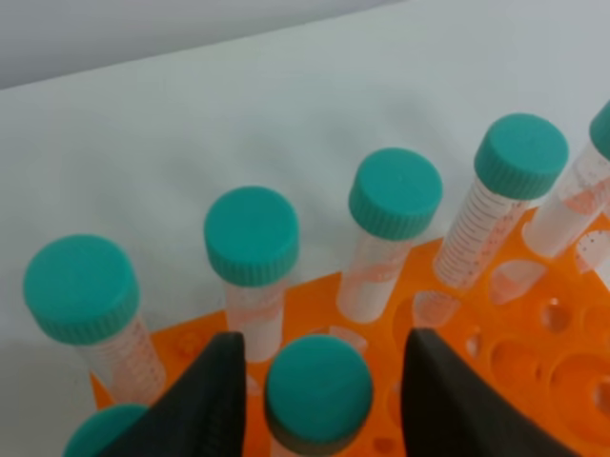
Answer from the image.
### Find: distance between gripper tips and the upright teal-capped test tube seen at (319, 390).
2.3 centimetres

